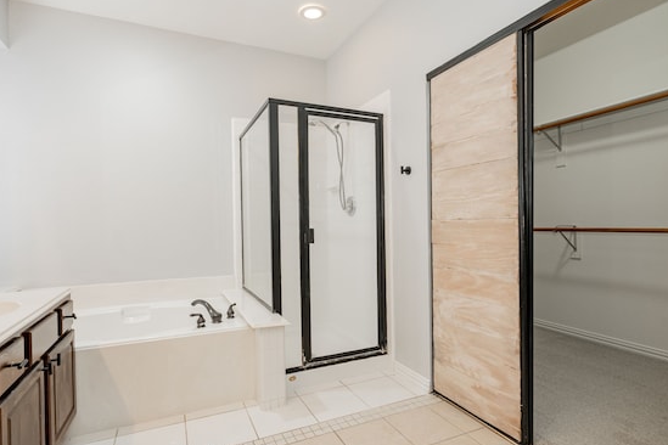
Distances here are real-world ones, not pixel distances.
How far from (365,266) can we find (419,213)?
61cm

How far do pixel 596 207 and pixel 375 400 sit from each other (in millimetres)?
2577

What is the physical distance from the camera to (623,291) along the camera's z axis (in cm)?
315

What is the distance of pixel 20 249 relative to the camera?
2645mm

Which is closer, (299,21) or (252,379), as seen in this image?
(252,379)

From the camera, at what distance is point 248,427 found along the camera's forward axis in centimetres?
203

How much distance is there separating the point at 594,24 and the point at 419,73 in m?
1.69

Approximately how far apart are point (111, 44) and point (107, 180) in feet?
3.48

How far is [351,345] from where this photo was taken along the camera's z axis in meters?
2.72

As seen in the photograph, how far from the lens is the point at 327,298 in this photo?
8.80 ft

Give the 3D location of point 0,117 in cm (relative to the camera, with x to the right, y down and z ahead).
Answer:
(-235, -74, 261)

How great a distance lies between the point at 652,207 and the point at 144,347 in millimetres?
3709

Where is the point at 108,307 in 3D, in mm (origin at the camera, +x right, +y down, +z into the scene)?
(-1739, 654, 2871)

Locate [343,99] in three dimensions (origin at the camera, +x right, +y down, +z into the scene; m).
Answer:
(0.08, -1.09, 3.37)

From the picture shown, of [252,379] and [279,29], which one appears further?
[279,29]

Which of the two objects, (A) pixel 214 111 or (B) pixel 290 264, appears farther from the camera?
(A) pixel 214 111

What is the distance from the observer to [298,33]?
319 cm

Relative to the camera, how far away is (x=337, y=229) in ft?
8.94

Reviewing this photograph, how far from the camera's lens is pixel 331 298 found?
8.85 ft

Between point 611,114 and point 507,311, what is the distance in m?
2.34

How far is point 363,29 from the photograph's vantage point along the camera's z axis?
3039 millimetres
